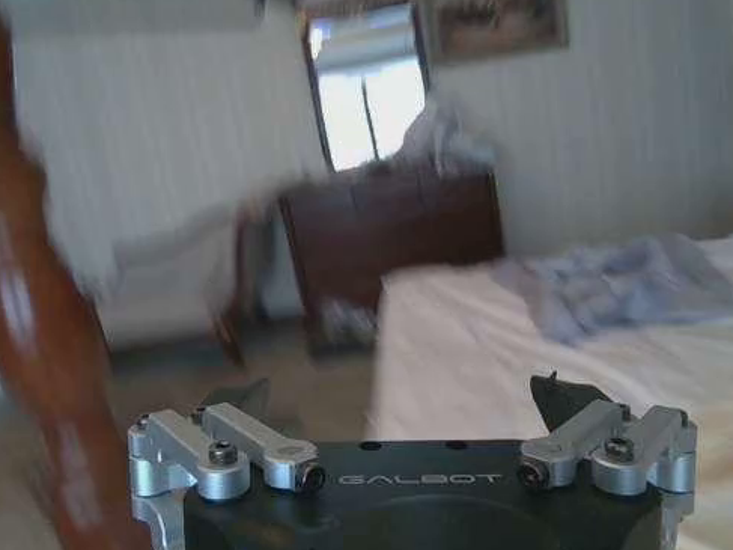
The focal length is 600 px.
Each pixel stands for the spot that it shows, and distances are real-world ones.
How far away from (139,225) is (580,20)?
2857 millimetres

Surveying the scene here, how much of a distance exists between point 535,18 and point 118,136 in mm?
2521

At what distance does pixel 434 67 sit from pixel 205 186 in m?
1.52

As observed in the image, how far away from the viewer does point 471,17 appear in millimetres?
3265

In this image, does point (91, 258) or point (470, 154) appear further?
point (91, 258)

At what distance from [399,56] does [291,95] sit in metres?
0.66

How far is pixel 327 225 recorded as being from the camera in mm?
3110

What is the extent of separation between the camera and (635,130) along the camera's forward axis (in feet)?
11.09

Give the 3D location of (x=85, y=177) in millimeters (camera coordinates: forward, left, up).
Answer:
(3587, 1708, 596)

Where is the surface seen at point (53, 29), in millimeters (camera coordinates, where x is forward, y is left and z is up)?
(3372, 1809, 1420)

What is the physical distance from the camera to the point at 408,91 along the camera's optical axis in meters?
3.37

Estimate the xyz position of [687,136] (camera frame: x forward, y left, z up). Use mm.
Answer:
(3366, -1853, 800)

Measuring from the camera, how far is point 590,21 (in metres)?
3.25

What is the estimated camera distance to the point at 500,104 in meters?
3.39

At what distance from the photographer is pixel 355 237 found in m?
3.12

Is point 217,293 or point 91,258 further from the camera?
point 91,258

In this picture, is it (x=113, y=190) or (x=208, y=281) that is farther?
(x=113, y=190)

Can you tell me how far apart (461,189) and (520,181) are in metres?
0.65

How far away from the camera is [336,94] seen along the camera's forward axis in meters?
3.39

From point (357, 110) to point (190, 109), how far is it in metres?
0.99

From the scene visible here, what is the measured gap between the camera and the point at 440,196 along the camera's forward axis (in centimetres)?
302.9
